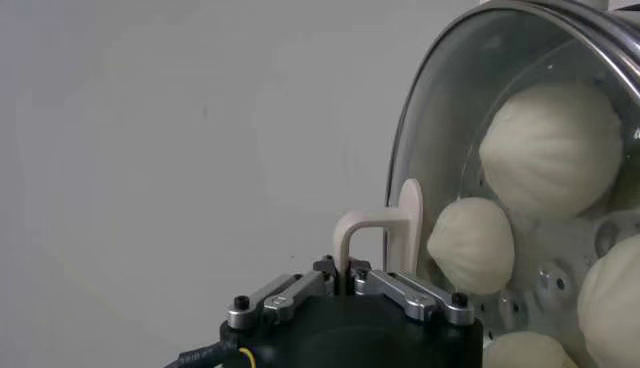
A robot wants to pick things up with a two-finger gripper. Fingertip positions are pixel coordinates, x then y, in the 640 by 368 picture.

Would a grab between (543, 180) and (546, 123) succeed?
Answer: No

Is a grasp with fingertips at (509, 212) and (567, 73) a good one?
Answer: Yes

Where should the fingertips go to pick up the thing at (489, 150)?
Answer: [[540, 228], [549, 72]]

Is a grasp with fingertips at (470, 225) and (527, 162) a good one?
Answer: No

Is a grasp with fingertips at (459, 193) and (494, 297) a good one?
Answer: Yes

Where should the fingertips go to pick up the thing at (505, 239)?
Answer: [[463, 191], [487, 300]]

